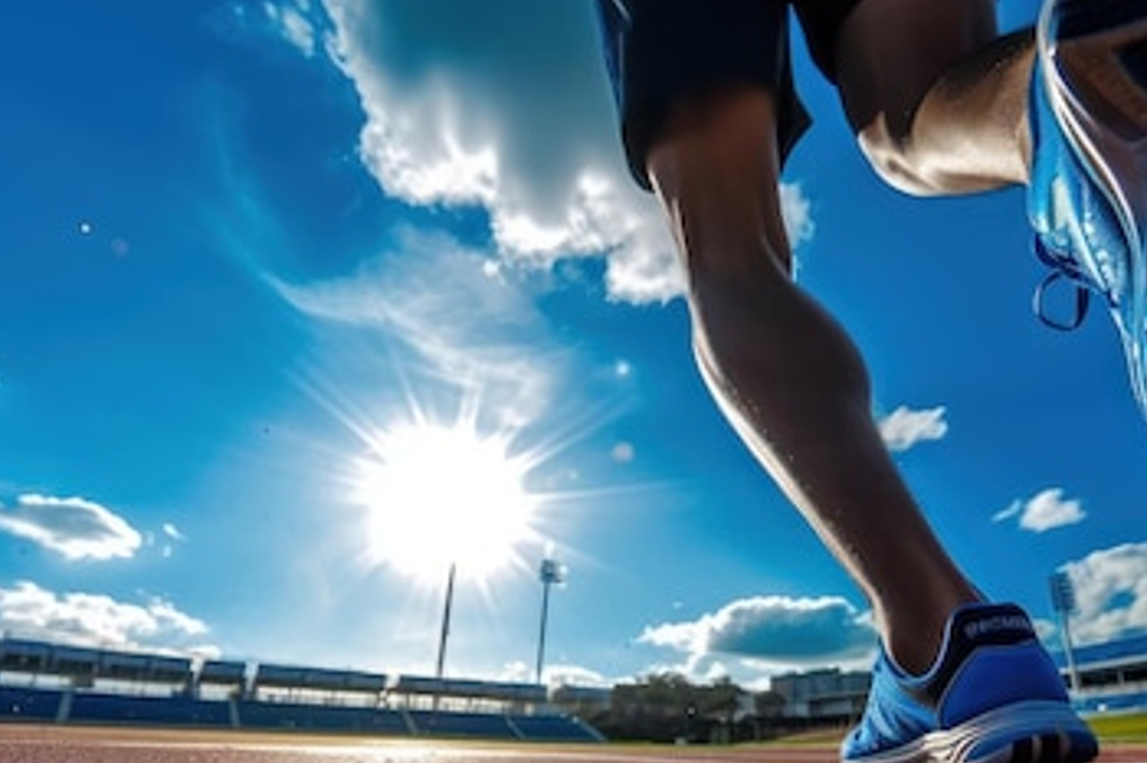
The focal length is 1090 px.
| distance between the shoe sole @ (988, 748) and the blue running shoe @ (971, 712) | 3 centimeters. |
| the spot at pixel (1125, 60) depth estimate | 74 centimeters. |
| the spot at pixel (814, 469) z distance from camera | 88 centimeters. |
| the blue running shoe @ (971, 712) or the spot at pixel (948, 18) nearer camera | The blue running shoe @ (971, 712). |
